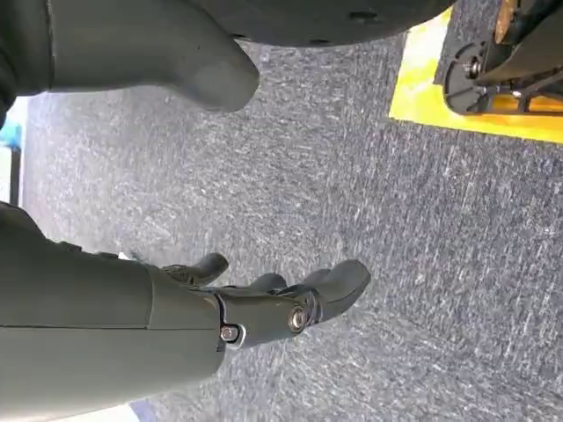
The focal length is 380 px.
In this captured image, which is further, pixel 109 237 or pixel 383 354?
pixel 109 237

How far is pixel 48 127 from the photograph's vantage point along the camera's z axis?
194.0cm

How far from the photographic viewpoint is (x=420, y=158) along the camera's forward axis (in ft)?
1.918

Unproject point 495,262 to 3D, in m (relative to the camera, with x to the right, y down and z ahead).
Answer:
(0.285, 0.069, 0.517)

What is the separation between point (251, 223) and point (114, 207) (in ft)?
2.486

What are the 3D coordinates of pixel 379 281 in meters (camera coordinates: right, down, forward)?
(0.161, 0.118, 0.637)

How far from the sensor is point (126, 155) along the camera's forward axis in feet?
4.253

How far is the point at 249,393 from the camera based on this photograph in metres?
0.881

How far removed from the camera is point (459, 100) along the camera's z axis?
1.749 feet

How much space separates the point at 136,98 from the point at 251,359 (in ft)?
2.917

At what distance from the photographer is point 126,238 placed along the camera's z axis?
4.346ft

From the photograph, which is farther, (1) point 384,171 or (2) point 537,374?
(1) point 384,171

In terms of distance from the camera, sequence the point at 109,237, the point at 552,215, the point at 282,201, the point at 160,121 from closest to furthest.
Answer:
the point at 552,215 < the point at 282,201 < the point at 160,121 < the point at 109,237

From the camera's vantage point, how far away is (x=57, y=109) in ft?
6.004

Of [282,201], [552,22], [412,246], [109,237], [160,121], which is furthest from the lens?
[109,237]

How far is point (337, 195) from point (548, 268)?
0.328 meters

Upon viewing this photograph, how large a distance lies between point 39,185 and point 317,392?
207.4 cm

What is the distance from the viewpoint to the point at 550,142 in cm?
47.3

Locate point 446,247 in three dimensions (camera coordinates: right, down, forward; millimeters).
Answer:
(238, 53, 561)

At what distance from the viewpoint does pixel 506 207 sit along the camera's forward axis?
0.508 metres

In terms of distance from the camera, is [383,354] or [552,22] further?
[383,354]

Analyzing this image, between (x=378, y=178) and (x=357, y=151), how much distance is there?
6.1 centimetres
